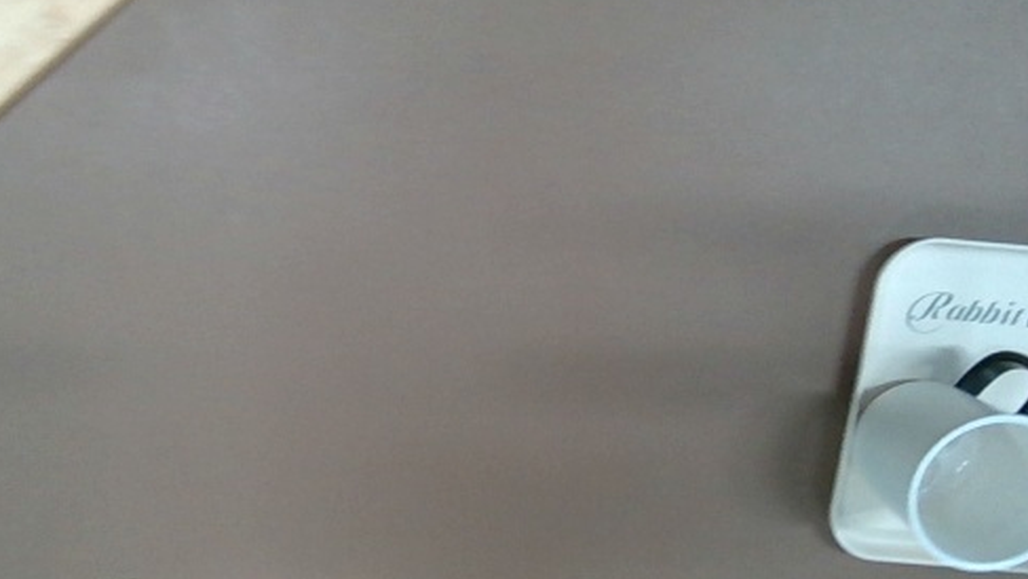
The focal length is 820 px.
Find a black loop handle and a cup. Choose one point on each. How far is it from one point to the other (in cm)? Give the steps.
Black loop handle: at (997, 364), depth ~ 50.3 cm
Cup: at (982, 480), depth ~ 52.8 cm
Offset in the image plane ~ 7.7 cm
Depth offset = 52.8 - 50.3 = 2.5 cm
Total distance = sqrt(offset in the image plane**2 + depth offset**2) = sqrt(7.7**2 + 2.5**2) = 8.1 cm
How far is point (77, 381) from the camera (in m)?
0.553
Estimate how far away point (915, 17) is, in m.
0.490
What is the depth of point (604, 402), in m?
0.546
